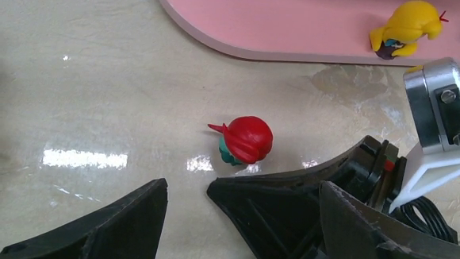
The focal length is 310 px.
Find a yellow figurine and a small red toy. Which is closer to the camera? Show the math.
Yellow figurine: at (416, 19), depth ≈ 23.1 cm
Small red toy: at (246, 143), depth ≈ 20.6 cm
Comparison: 20.6 < 23.1
Closer to the camera: small red toy
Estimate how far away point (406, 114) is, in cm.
30.7
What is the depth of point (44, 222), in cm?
20.5
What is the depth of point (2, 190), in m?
0.20
